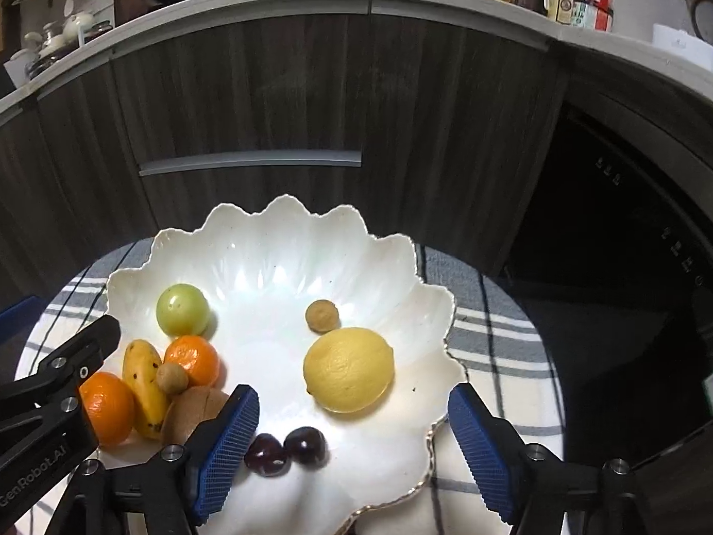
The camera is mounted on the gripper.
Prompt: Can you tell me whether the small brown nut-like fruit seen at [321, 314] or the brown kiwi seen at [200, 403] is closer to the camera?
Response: The brown kiwi.

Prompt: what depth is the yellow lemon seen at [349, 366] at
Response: 18.9 cm.

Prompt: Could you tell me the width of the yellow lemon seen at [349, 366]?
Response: 5.8 cm.

